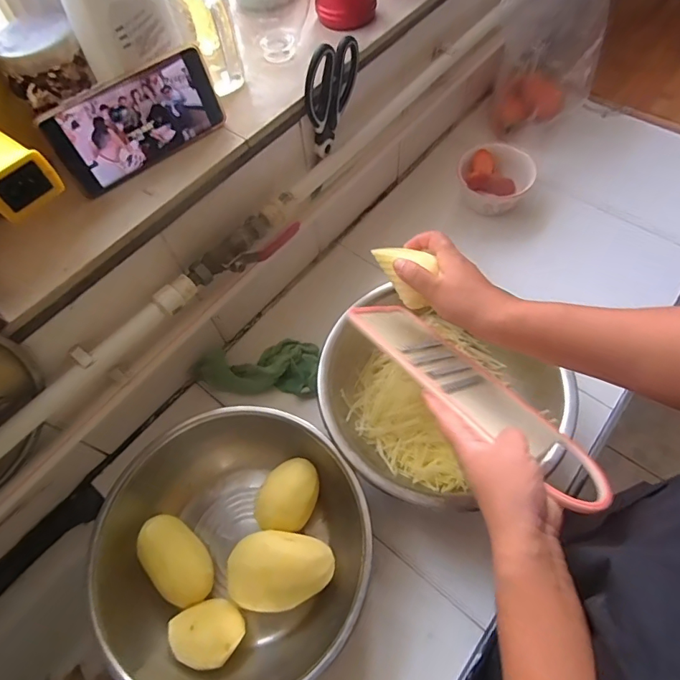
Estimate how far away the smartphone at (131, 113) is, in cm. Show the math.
Edges: (60, 161), (208, 75)
Real span across the view: about 16.0 cm
Span in pixels = sqrt((208 - 60)^2 + (161 - 75)^2) = 171 px
Focal length: about 450 px
Distance = focal length * real span / span in pixels = 450 * 16.0 / 171 = 42.1 cm
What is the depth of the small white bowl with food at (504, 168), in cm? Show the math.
Edges: (458, 176), (536, 176)
Real span across the view: about 12.1 cm
Span in pixels = 536 - 458 = 78 px
Distance = focal length * real span / span in pixels = 450 * 12.1 / 78 = 69.8 cm
